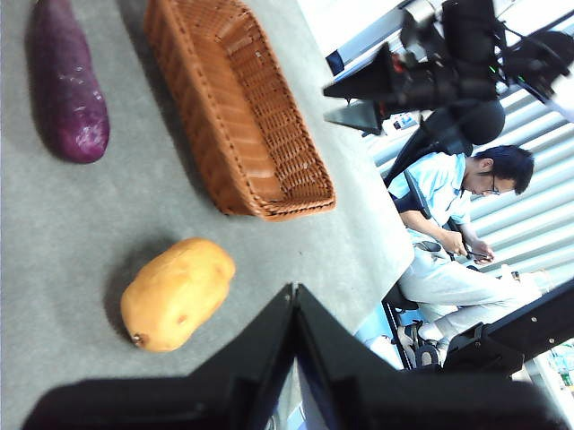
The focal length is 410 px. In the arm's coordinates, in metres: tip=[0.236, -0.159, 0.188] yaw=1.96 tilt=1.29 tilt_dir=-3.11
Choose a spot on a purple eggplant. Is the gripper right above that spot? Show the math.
Purple eggplant: at (67, 86)
Spot straight below the gripper: (38, 417)
Gap right in the picture ≈ -0.080 m, ignoring height (the point only appears right of the landing spot because of the viewpoint)
Gap up in the picture ≈ 0.185 m
Picture right, in the arm's axes = (cos(yaw), sin(yaw)) = (cos(1.96), sin(1.96)) = (-0.379, 0.925)
Picture up, in the arm's axes = (-sin(yaw), cos(yaw)) = (-0.925, -0.379)
Move = gap right × picture right + gap up × picture up = -0.080 × (-0.379, 0.925) + 0.185 × (-0.925, -0.379) = (-0.141, -0.144) m
Target = tip + move = (0.236, -0.159) + (-0.141, -0.144) = (0.095, -0.303) m
Length of the move = √((-0.141)² + (-0.144)²) = 0.202 m
Lined up (within 0.02 m)? 0.202 ≥ 0.02, so no
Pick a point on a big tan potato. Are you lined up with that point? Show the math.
Big tan potato: at (175, 291)
Spot straight below the gripper: (38, 417)
Gap right in the picture ≈ 0.032 m
Gap up in the picture ≈ 0.072 m
Picture right, in the arm's axes = (cos(yaw), sin(yaw)) = (cos(1.96), sin(1.96)) = (-0.379, 0.925)
Picture up, in the arm's axes = (-sin(yaw), cos(yaw)) = (-0.925, -0.379)
Move = gap right × picture right + gap up × picture up = 0.032 × (-0.379, 0.925) + 0.072 × (-0.925, -0.379) = (-0.079, 0.002) m
Target = tip + move = (0.236, -0.159) + (-0.079, 0.002) = (0.157, -0.157) m
Length of the move = √((-0.079)² + 0.002²) = 0.079 m
Lined up (within 0.02 m)? 0.079 ≥ 0.02, so no
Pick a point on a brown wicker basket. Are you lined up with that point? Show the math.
Brown wicker basket: at (239, 107)
Spot straight below the gripper: (38, 417)
Gap right in the picture ≈ 0.081 m
Gap up in the picture ≈ 0.388 m
Picture right, in the arm's axes = (cos(yaw), sin(yaw)) = (cos(1.96), sin(1.96)) = (-0.379, 0.925)
Picture up, in the arm's axes = (-sin(yaw), cos(yaw)) = (-0.925, -0.379)
Move = gap right × picture right + gap up × picture up = 0.081 × (-0.379, 0.925) + 0.388 × (-0.925, -0.379) = (-0.390, -0.072) m
Target = tip + move = (0.236, -0.159) + (-0.390, -0.072) = (-0.154, -0.231) m
Length of the move = √((-0.390)² + (-0.072)²) = 0.397 m
Lined up (within 0.02 m)? 0.397 ≥ 0.02, so no
